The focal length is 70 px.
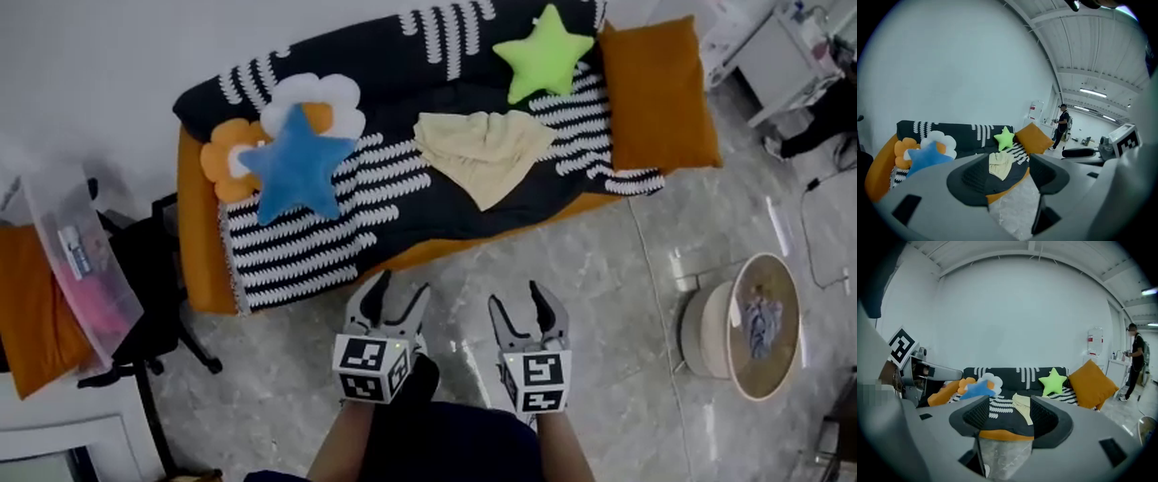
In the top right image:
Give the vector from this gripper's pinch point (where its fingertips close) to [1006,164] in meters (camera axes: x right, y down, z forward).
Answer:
(-0.032, 0.394, 0.523)

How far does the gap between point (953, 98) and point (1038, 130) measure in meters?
1.141

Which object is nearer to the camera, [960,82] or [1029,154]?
[960,82]

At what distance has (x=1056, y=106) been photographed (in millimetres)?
4043

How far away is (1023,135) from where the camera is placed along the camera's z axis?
109.4cm

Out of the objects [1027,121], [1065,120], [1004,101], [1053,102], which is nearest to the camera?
[1004,101]

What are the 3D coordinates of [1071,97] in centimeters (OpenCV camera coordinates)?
(407.0, -145.9, 354.5)

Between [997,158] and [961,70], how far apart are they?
0.960 m

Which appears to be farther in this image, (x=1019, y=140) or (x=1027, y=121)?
(x=1027, y=121)

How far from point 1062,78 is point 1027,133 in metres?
3.163

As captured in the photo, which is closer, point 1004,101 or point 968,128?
point 968,128

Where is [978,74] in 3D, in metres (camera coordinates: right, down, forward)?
(-0.335, -0.496, 0.664)

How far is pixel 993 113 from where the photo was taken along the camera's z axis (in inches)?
38.07

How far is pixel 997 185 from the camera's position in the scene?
1.355ft

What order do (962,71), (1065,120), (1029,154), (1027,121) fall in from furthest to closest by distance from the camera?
(1065,120)
(1027,121)
(1029,154)
(962,71)

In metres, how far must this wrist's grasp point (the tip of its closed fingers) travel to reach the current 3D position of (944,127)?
0.754

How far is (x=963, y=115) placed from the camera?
0.694m

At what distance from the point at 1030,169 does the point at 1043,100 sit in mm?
2353

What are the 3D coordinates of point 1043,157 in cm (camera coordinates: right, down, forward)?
(4.2, 4.6, 7.5)

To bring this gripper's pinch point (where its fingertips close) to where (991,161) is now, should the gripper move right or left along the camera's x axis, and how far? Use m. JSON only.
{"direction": "left", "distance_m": 0.171}

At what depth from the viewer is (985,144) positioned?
33.99 inches

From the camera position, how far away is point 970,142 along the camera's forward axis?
723 millimetres

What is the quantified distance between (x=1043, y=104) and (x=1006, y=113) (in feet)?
2.863

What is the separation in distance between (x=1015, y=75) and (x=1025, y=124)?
1.029m

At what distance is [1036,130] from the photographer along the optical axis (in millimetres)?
1033

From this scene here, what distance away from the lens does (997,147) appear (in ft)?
3.057

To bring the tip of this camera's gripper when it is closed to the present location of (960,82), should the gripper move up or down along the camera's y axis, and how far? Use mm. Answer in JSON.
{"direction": "up", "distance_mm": 426}
